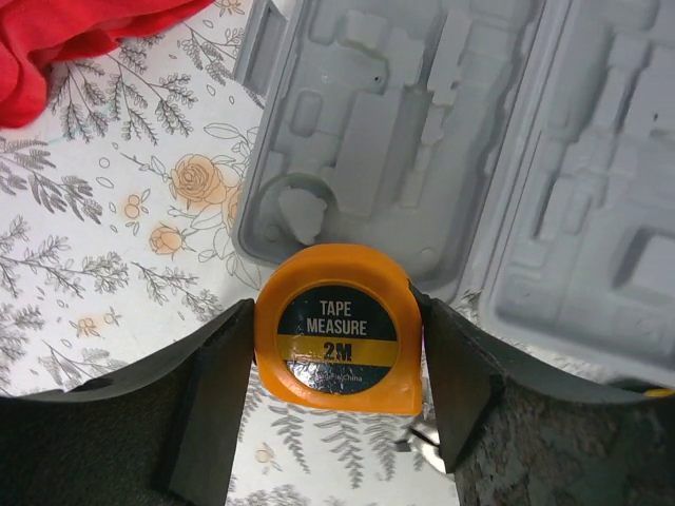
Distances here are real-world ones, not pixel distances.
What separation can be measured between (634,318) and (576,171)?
8.7cm

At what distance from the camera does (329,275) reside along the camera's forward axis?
0.436 feet

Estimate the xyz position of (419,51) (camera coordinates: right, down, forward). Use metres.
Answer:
(0.040, -0.106, 0.210)

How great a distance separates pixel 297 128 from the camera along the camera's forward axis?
0.217m

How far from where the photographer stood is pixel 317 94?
8.51 inches

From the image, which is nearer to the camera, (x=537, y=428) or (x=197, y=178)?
(x=537, y=428)

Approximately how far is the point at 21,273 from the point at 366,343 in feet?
0.741

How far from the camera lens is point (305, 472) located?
0.775 ft

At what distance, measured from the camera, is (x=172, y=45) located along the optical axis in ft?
0.756

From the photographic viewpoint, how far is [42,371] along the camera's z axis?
0.797 ft

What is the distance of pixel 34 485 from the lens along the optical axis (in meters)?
0.048

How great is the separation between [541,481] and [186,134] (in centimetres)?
23.1

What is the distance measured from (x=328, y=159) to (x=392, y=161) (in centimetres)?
3.3

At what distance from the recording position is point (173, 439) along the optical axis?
7.7 centimetres

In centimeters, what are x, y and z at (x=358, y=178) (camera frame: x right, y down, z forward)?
(0.9, -4.0, 21.0)

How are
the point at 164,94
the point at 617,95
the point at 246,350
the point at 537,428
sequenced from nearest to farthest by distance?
1. the point at 537,428
2. the point at 246,350
3. the point at 617,95
4. the point at 164,94

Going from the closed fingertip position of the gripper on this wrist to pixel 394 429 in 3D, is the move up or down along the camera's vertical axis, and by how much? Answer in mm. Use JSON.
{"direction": "down", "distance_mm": 78}

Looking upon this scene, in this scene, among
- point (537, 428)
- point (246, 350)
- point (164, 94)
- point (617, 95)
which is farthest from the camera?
point (164, 94)

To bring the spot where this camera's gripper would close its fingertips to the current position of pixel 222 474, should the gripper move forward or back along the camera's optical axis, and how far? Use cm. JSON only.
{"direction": "back", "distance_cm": 4.3}

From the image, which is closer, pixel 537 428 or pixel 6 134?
pixel 537 428

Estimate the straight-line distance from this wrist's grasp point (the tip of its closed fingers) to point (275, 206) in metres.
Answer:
0.089

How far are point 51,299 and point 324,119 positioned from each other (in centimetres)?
19.1

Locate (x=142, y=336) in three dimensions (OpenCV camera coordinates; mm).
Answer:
(-115, 46, 238)

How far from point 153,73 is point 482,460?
0.812ft

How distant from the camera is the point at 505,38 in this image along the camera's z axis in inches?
8.53

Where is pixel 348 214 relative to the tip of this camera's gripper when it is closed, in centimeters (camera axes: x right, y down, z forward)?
(0.4, -4.1, 6.3)

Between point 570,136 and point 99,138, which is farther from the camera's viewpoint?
point 99,138
